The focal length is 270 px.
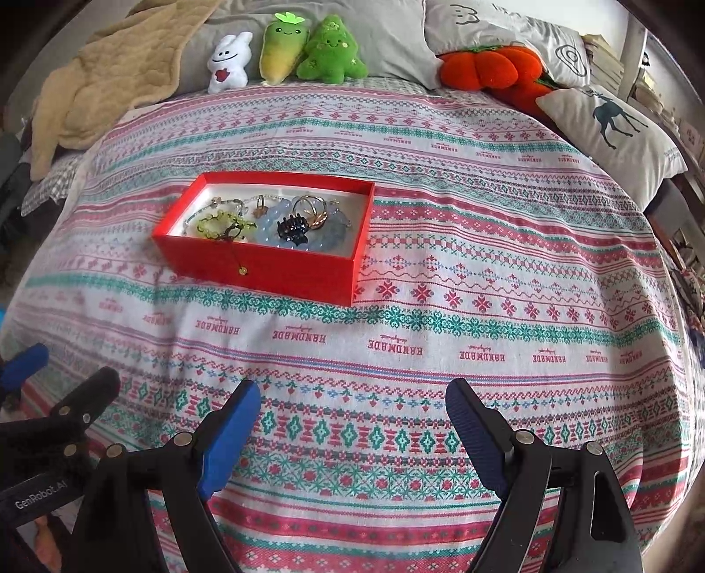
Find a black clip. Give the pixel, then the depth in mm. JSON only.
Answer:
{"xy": [293, 229], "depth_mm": 195}

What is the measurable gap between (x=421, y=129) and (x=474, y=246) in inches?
9.06

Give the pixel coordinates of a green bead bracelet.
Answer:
[220, 225]

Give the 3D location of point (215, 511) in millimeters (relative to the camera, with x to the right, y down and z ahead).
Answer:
(-90, 131, 124)

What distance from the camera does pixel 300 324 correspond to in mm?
204

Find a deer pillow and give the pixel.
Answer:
(613, 128)

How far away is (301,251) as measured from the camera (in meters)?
0.17

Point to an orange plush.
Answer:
(485, 68)

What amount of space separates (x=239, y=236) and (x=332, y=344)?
111 mm

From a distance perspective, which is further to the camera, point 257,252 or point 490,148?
point 490,148

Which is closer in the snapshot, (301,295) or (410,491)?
(410,491)

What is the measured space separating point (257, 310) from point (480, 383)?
18.4cm

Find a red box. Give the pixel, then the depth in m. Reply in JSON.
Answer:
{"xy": [265, 269], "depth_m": 0.192}

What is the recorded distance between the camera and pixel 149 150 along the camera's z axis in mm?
338

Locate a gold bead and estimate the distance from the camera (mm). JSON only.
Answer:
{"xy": [241, 272], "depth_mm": 191}

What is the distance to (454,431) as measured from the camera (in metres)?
0.17

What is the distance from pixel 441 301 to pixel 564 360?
133 millimetres

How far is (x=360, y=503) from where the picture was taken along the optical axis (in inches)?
5.38

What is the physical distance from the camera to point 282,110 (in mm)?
348

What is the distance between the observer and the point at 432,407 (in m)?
0.18

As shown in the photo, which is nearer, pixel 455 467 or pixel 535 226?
pixel 455 467

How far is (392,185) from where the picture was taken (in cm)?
27.8

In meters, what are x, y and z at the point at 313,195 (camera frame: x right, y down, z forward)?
(-0.036, -0.102, 0.224)
